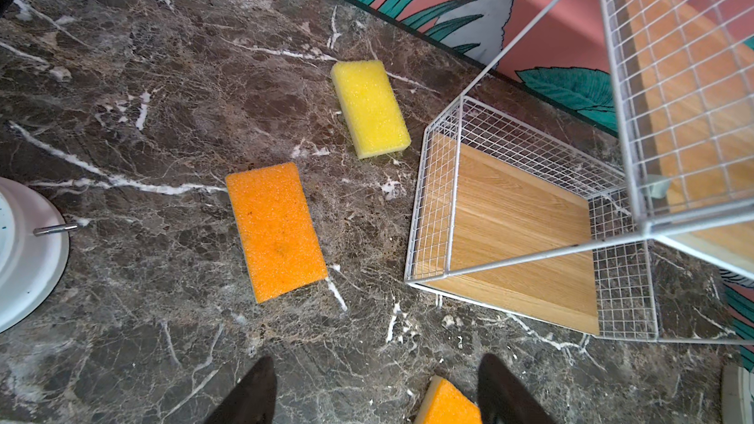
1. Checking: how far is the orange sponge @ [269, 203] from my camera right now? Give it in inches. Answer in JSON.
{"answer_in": 11.8}
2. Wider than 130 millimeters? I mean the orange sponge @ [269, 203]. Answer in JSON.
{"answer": false}
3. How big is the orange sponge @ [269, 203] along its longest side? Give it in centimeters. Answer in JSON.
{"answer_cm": 11.5}
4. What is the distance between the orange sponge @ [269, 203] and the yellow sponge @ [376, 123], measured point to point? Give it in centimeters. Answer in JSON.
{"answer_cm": 15.6}
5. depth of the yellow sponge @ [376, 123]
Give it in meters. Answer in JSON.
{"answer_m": 0.375}
